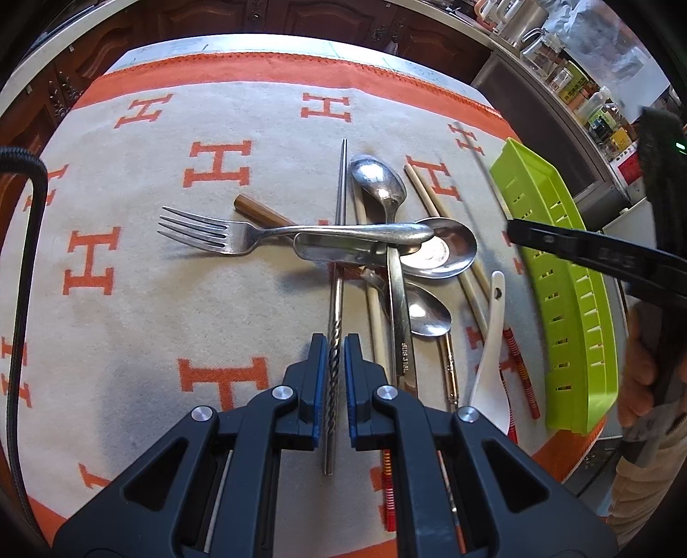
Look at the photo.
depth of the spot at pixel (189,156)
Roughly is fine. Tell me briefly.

That's 16 cm.

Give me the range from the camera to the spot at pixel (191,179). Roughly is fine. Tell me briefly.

Roughly 15 cm.

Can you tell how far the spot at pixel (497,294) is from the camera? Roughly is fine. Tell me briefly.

It's roughly 15 cm from the lens.

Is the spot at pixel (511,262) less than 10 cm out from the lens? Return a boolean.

False

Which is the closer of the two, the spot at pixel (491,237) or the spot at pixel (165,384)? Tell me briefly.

The spot at pixel (165,384) is the nearer one.

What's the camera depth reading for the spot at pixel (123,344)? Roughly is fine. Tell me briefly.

Roughly 10 cm.

